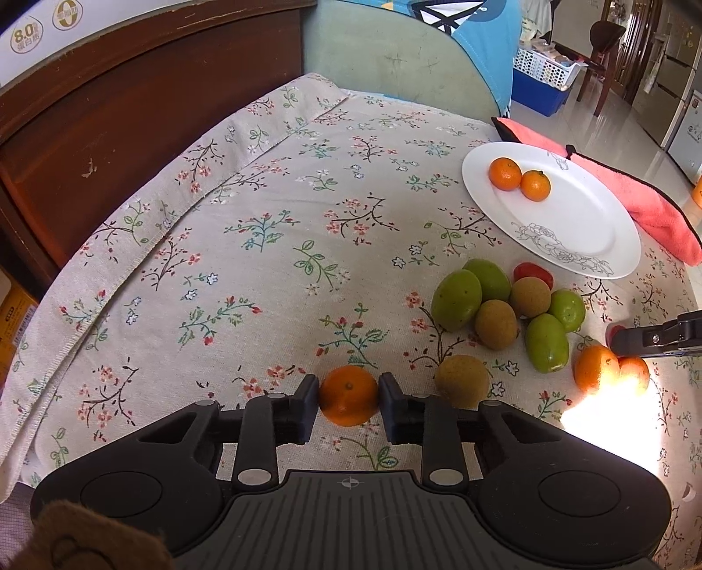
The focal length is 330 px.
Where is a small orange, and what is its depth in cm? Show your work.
Location: (348, 401)
Endpoints: (348, 365), (348, 427)
Span in the image = 427 - 365 = 62 px
True span ≈ 2.8 cm
Distance = focal length · true span / span in the image = 330 · 2.8 / 62 = 14.9 cm
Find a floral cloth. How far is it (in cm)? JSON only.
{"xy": [263, 228], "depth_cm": 23.7}
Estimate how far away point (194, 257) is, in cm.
22.3
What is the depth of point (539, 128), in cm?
119.3
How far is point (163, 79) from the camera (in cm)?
19.8
